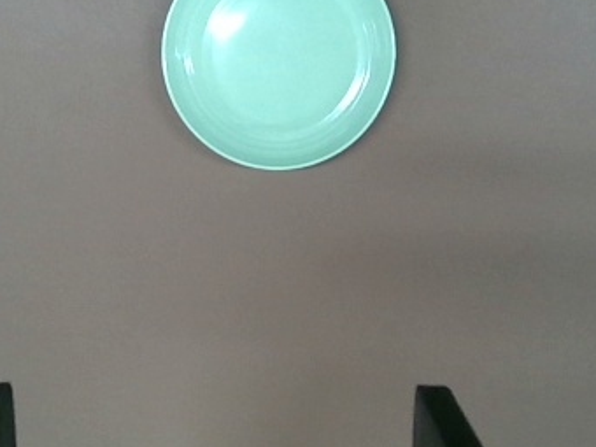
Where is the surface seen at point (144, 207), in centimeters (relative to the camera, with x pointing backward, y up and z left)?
(-62.6, 1.5, 14.3)

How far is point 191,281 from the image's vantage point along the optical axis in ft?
2.114

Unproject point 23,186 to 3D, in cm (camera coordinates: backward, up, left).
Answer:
(-62.0, 3.4, 25.7)

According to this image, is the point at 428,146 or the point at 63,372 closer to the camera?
the point at 428,146

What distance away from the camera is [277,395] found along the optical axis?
67.3 cm

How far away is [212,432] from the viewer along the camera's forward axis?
681mm

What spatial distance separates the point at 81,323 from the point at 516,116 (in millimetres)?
448

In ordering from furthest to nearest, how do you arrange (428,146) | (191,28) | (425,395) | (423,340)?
1. (423,340)
2. (428,146)
3. (191,28)
4. (425,395)

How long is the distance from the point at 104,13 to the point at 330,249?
11.71 inches

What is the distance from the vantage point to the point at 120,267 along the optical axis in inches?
25.19

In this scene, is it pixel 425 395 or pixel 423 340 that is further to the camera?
pixel 423 340

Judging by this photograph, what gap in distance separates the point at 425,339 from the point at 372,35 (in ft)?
0.944

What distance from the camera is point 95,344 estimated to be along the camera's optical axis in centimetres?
65.8

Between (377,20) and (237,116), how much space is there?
0.148 m

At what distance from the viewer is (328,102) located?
0.603m

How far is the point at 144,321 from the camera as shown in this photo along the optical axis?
2.141 ft

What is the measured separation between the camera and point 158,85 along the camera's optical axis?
0.600 meters

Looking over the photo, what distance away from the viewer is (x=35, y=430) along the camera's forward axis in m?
0.678

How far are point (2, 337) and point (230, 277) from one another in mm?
232

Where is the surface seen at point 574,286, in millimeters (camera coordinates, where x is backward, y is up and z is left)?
(-653, -57, -255)

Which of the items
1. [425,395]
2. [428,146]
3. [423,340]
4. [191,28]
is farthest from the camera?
[423,340]

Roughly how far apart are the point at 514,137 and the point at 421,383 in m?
0.248

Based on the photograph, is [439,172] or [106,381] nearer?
[439,172]
